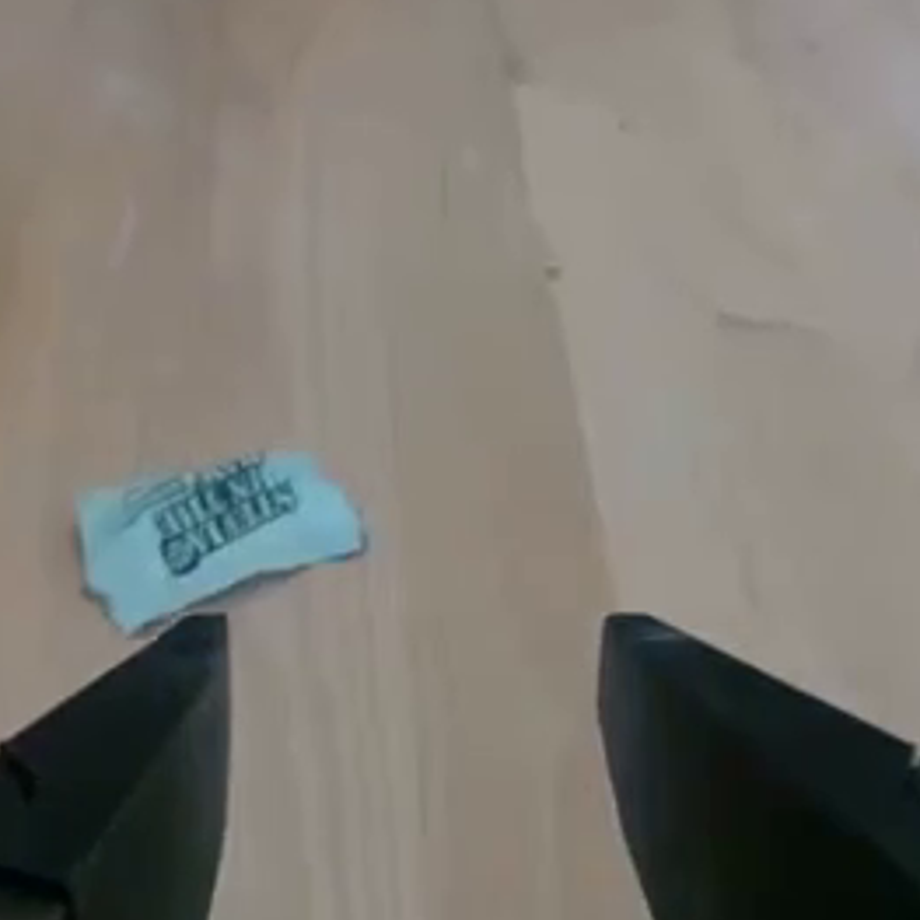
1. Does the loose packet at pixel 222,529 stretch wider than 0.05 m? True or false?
False
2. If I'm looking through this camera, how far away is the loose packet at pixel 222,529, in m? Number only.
0.23
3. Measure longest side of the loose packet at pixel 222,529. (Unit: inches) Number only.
2
